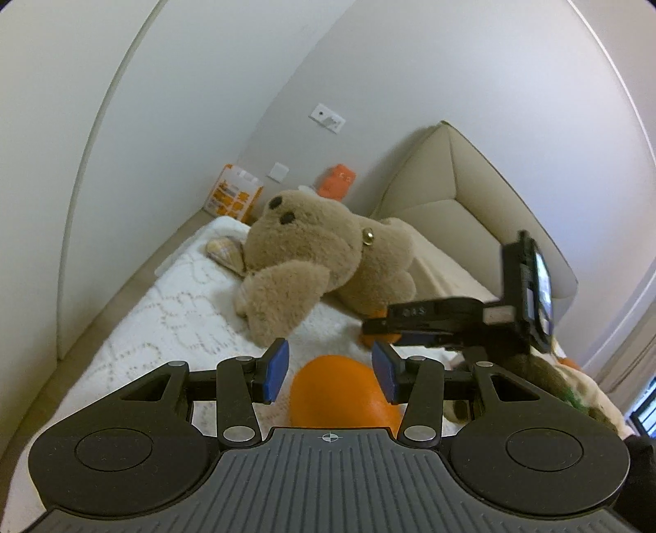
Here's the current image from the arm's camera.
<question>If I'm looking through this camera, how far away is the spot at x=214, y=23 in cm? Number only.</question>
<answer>42.7</answer>
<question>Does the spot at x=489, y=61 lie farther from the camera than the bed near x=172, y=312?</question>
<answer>Yes.</answer>
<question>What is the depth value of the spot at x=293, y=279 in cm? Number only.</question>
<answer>25.2</answer>
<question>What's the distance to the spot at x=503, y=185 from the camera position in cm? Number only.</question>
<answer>159.6</answer>
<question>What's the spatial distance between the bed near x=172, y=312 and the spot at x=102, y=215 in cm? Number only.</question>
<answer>45.8</answer>
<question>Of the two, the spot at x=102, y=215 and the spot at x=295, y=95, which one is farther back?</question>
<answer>spot at x=295, y=95</answer>
